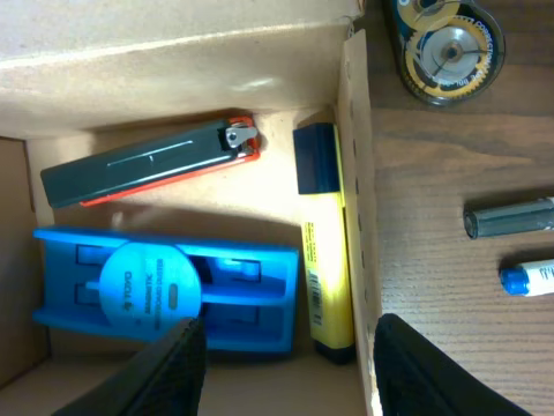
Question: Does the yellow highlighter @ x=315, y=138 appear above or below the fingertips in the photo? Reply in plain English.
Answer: The yellow highlighter @ x=315, y=138 appears above the fingertips in the photo.

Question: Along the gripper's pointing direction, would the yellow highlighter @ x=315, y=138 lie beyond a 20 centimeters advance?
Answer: no

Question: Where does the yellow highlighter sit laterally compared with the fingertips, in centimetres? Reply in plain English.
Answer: Relative to the jaws, the side-to-side position of the yellow highlighter is 1.3 centimeters right.

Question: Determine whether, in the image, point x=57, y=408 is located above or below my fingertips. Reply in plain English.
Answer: Point x=57, y=408 appears below the fingertips in the image.

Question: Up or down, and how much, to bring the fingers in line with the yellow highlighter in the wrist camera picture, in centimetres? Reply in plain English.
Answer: The up/down offset of the yellow highlighter from the tool axis, in the gripper's own frame, is 2.6 centimeters up.

